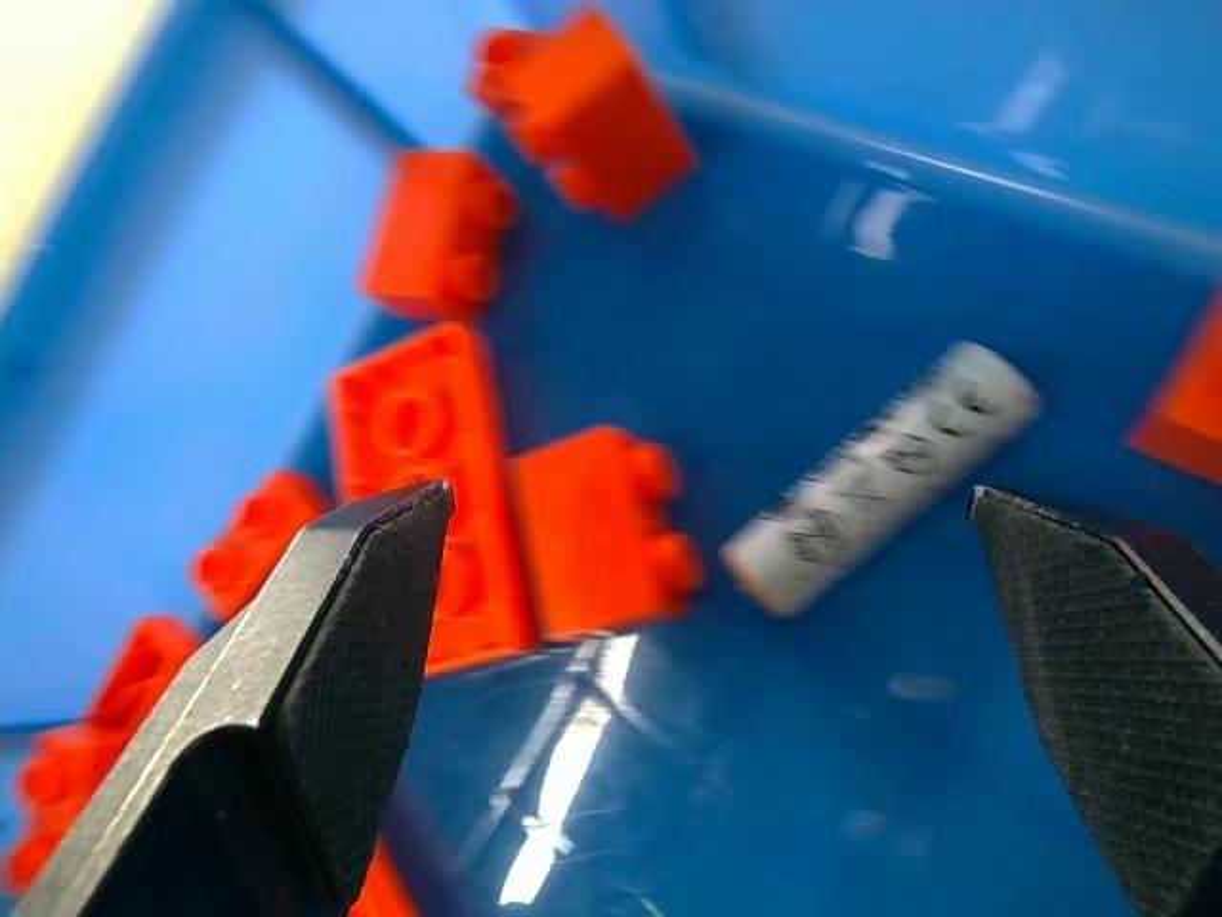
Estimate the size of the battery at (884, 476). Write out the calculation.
True size ≈ 5.0 cm
Opposite edges: (747, 595), (1013, 365)
Apparent size = √((1013 − 747)² + (595 − 365)²) = 352 px
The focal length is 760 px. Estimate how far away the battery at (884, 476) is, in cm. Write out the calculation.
Distance = focal length × true size ÷ apparent size = 760 × 5.0 ÷ 352 = 10.8 cm
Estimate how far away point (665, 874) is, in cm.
11.4
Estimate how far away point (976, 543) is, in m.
0.104
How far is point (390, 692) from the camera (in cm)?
7.7
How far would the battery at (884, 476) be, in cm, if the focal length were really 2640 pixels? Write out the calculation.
Distance = focal length × true size ÷ apparent size = 2640 × 5.0 ÷ 352 = 37.5 cm
